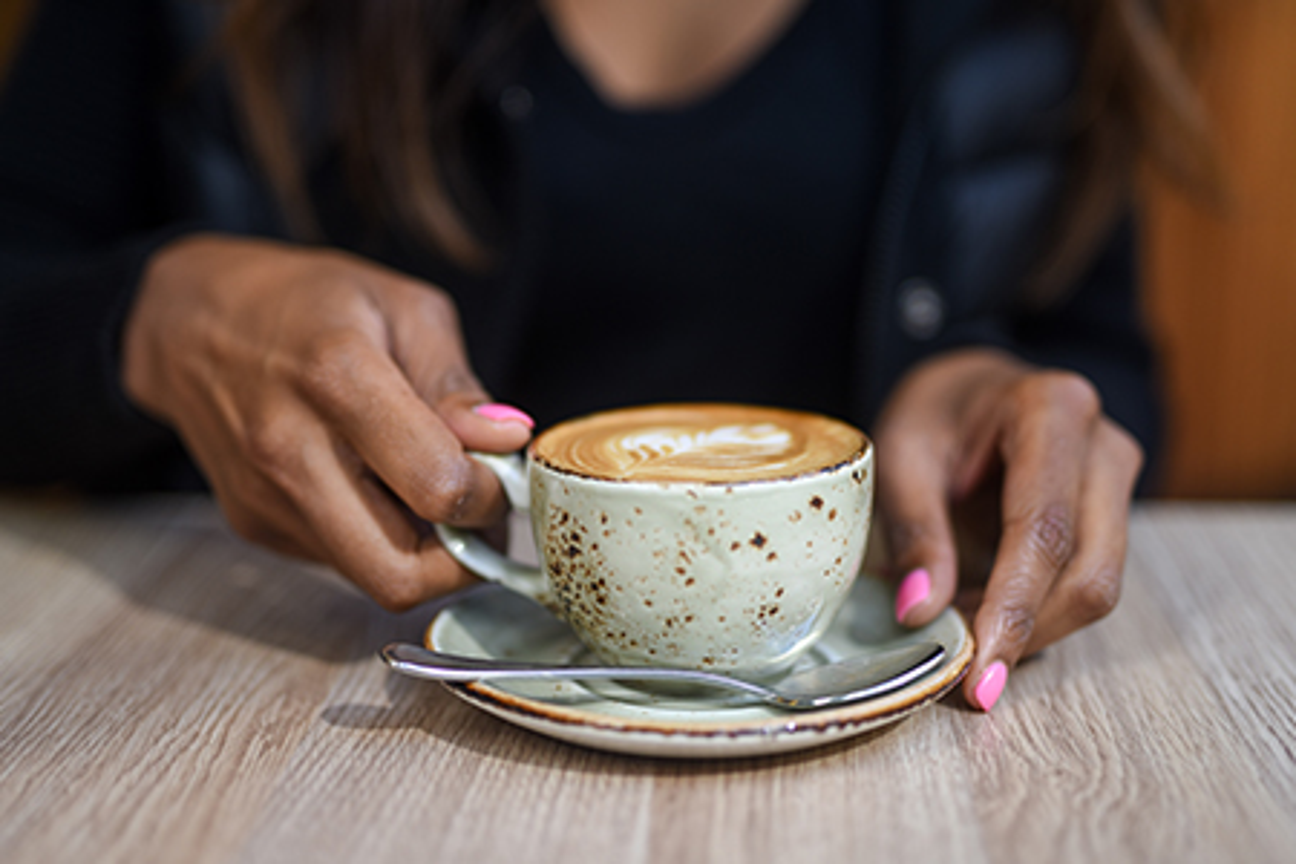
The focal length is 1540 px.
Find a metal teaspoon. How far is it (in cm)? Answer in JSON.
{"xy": [779, 695], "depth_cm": 39.0}
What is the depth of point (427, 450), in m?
0.422
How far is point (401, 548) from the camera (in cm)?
44.8
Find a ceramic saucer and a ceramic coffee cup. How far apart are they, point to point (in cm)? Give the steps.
Ceramic saucer: at (686, 715), depth ≈ 39.6 cm
Ceramic coffee cup: at (686, 531), depth ≈ 38.2 cm
Gap in the image plane ≈ 4.8 cm
Depth gap = 39.6 - 38.2 = 1.4 cm
Distance = √(gap in the image plane² + depth gap²) = √(4.8² + 1.4²) = 5.0 cm
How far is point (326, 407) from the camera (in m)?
0.445
